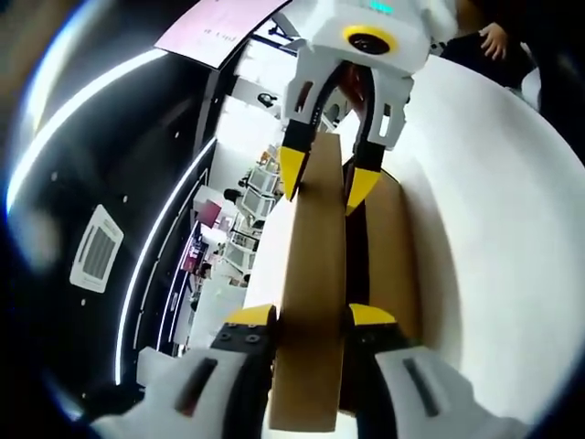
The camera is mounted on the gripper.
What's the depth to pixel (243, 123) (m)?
4.31
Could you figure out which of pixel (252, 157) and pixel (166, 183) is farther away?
pixel (252, 157)
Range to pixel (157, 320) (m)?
3.48
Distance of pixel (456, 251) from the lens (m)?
0.16
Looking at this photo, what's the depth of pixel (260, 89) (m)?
3.67
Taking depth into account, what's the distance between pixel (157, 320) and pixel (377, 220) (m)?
5.90
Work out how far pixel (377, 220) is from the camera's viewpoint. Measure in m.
0.19
